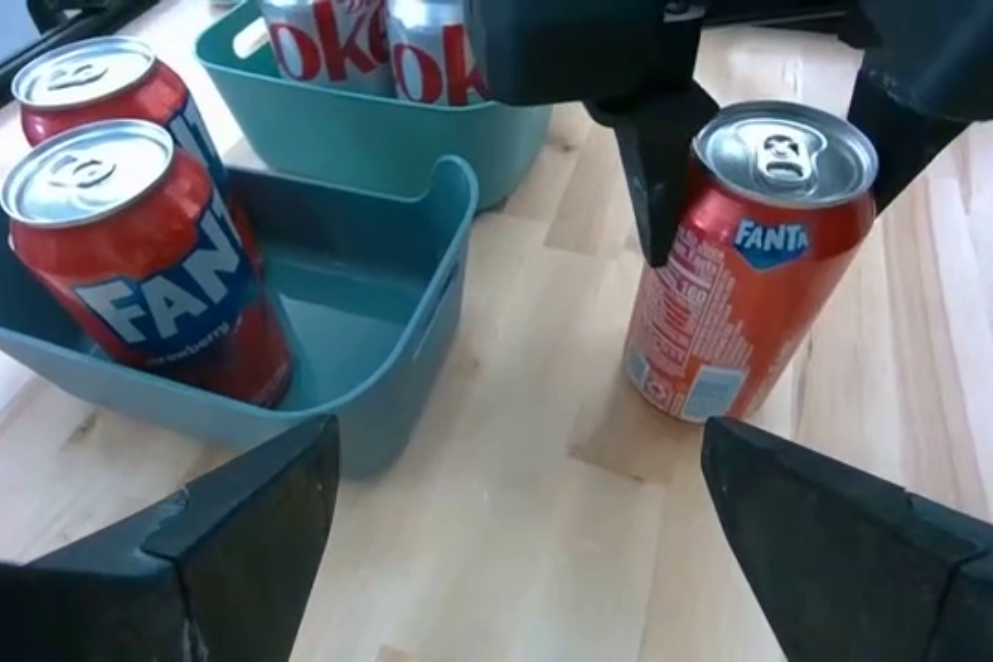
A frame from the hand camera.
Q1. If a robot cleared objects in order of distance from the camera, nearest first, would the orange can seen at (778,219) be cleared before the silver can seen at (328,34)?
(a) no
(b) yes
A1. b

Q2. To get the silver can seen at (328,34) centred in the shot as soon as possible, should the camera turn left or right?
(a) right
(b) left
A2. b

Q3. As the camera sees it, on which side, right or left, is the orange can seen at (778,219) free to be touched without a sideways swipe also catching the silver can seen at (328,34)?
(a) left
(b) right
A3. b

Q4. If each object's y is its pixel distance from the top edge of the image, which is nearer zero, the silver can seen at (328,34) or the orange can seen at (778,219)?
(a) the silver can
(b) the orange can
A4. a

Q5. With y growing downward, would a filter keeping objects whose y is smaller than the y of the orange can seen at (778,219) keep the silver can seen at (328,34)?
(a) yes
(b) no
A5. a

